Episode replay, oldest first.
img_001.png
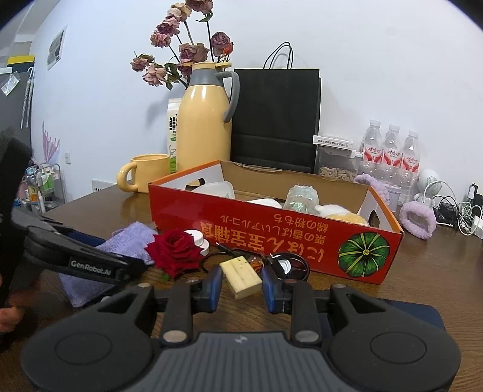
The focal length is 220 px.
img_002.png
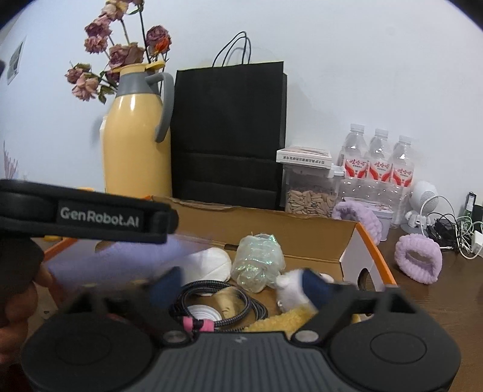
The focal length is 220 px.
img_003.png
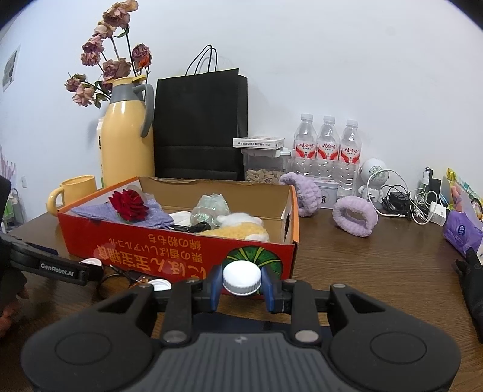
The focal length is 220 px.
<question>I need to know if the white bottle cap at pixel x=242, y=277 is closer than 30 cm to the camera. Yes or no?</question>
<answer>yes</answer>
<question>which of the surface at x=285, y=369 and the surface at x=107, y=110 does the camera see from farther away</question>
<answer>the surface at x=107, y=110</answer>
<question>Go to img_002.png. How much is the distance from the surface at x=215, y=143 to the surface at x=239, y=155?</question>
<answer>around 6.3 cm</answer>
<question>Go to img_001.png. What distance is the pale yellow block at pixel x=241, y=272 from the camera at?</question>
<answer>around 14.9 cm</answer>
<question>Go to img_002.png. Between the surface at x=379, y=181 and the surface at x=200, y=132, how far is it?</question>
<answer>around 41.6 cm</answer>
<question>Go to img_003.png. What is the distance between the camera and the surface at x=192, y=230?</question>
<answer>around 29.1 cm</answer>
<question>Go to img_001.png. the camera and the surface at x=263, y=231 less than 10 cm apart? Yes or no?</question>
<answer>no</answer>
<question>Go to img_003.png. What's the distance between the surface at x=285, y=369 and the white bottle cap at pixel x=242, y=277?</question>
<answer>around 8.1 cm</answer>
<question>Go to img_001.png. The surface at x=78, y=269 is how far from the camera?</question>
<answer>around 13.1 cm</answer>
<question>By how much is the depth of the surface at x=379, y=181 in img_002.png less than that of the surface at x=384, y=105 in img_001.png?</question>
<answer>6.8 cm</answer>
